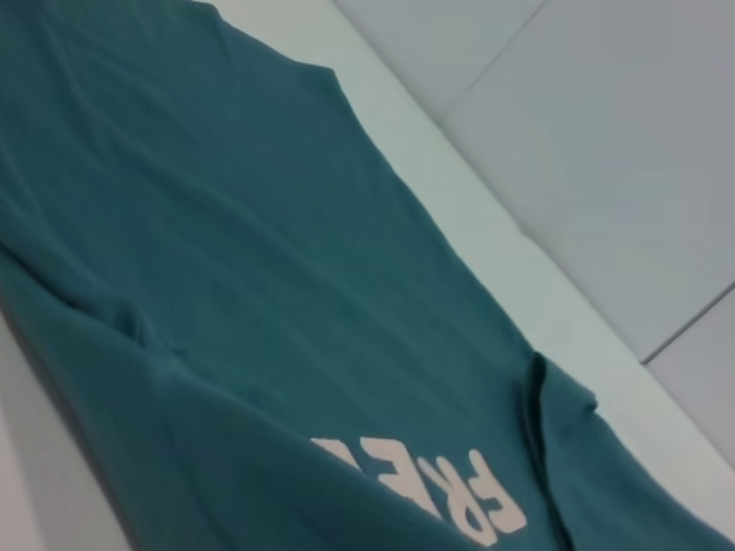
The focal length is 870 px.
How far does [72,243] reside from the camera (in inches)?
14.14

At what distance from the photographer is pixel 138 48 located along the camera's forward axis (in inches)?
22.56

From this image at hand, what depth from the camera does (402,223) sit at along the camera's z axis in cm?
68.3

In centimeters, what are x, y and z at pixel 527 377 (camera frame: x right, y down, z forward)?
(11.0, 7.1, 61.5)

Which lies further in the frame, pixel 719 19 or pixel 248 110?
pixel 719 19

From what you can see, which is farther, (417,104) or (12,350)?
(417,104)

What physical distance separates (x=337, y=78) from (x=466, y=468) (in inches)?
21.64

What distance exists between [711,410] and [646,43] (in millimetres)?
395

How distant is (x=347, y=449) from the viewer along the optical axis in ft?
1.297

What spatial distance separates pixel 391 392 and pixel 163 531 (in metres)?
0.197

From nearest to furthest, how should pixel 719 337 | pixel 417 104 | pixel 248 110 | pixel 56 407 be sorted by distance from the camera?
pixel 56 407 → pixel 248 110 → pixel 719 337 → pixel 417 104

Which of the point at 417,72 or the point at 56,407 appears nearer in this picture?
the point at 56,407

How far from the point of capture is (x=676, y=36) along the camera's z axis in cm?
95.0

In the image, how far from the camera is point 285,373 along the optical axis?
404 millimetres

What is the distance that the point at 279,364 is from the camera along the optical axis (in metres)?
0.406

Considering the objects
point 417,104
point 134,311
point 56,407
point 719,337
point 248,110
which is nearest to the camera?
point 56,407

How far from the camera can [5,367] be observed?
0.288m

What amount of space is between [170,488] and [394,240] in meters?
0.371

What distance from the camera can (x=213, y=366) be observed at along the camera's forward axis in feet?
1.196

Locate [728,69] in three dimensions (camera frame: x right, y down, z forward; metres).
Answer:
(0.368, -0.211, 0.917)

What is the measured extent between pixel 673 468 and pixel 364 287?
0.345 meters

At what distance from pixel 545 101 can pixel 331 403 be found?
698mm

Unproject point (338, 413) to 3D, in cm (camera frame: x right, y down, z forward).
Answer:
(-1.3, 6.5, 41.1)
